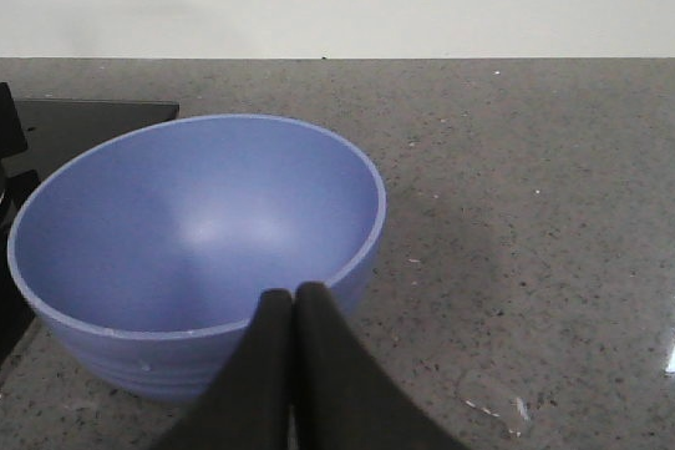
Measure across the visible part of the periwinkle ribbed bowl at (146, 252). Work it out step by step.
True size ≈ 14.0 cm
Edge pixels: (48, 324), (363, 153)
Apparent size = √((363 - 48)² + (324 - 153)²) = 358 px
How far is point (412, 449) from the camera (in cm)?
6.4
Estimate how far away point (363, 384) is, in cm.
7.9
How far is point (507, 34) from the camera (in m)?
0.533
